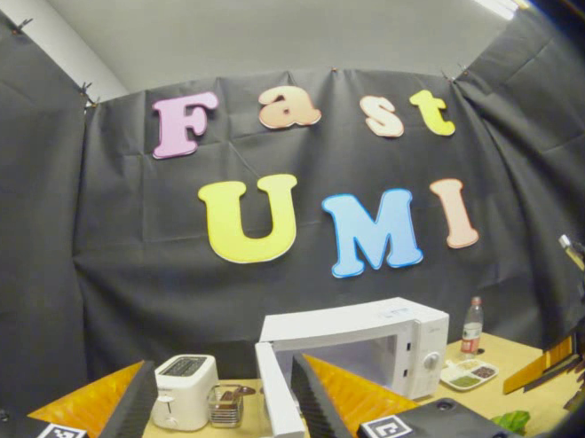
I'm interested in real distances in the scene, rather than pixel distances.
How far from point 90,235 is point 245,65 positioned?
2396 millimetres

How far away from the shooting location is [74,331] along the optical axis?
2.224 ft

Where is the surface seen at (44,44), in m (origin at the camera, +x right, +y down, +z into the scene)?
(-1.590, -1.519, 1.050)

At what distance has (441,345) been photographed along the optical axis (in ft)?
1.826

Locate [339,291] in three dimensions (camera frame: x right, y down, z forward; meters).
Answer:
(0.176, 0.282, 0.968)

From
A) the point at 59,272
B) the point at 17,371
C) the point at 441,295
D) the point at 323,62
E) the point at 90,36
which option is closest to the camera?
the point at 17,371

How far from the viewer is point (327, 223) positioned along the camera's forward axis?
1.031m

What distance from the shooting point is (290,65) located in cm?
243.4

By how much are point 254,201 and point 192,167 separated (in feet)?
0.970

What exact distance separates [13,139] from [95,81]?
1799mm

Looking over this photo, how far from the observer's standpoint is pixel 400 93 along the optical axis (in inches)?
50.63

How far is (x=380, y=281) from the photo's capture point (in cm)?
99.8

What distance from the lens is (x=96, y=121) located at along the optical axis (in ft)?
3.396

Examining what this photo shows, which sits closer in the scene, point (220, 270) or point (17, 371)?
point (17, 371)

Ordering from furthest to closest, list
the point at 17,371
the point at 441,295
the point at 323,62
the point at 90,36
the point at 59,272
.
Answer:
1. the point at 323,62
2. the point at 90,36
3. the point at 441,295
4. the point at 59,272
5. the point at 17,371

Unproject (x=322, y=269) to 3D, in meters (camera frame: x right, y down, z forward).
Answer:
(0.111, 0.199, 0.980)

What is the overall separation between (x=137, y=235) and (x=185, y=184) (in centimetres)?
28.4

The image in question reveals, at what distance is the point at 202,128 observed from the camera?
1.112 m

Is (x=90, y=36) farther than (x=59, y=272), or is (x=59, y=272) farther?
(x=90, y=36)

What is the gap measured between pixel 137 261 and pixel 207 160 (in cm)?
51.6

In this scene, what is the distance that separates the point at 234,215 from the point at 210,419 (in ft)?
2.474

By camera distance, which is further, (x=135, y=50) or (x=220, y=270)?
(x=135, y=50)

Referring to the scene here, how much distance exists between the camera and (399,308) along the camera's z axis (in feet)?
2.362
